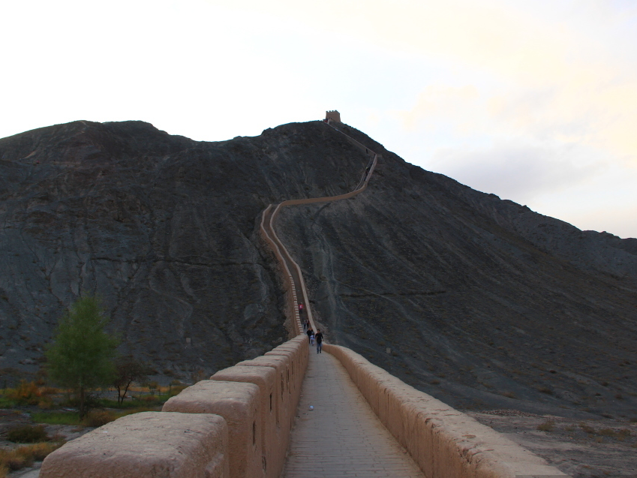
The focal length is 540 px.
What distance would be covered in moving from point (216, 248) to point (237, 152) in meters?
21.6

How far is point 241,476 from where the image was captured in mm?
3505

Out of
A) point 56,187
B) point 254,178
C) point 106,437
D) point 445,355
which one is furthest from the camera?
point 254,178

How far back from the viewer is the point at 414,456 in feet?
21.3

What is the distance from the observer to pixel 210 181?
5339 centimetres

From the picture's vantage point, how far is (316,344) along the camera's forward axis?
1115 inches

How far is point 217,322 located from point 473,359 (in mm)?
15375

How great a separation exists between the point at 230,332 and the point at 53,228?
18199 mm

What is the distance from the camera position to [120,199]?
4677cm

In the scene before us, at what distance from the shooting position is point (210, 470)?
2.55 m

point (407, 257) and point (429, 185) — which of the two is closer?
point (407, 257)

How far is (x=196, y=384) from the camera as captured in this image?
432 cm

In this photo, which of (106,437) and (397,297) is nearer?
(106,437)

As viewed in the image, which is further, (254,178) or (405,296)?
(254,178)

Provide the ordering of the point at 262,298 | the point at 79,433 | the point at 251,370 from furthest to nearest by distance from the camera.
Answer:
the point at 262,298, the point at 79,433, the point at 251,370

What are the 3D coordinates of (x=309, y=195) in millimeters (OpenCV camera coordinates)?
(-1017, -4855, 59952)

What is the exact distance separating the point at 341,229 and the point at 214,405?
46.3 metres

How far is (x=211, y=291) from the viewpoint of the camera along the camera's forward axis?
37.4 meters

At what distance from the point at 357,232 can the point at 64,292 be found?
25.8 meters

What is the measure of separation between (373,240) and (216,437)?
46.9 meters

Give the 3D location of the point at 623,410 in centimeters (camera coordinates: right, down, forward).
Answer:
(1269, 713, 2270)

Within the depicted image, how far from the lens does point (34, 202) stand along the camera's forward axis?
4284 centimetres

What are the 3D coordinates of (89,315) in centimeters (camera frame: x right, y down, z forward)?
(-991, 331, 2300)
